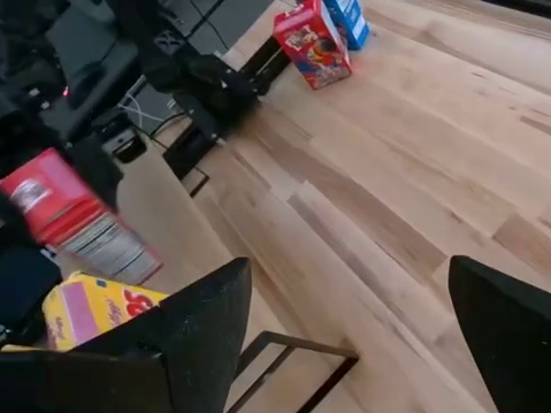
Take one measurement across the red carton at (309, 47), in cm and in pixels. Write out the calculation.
True size ≈ 8.0 cm
Opposite edges: (290, 58), (337, 32)
Apparent size = sqrt((337 - 290)^2 + (58 - 32)^2) = 54 px
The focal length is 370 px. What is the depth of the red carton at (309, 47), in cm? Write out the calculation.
Distance = focal length * true size / apparent size = 370 * 8.0 / 54 = 54.8 cm
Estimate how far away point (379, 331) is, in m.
0.420
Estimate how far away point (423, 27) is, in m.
0.572
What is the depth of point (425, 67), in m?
0.540
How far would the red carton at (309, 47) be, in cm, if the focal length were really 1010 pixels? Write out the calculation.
Distance = focal length * true size / apparent size = 1010 * 8.0 / 54 = 149.6 cm
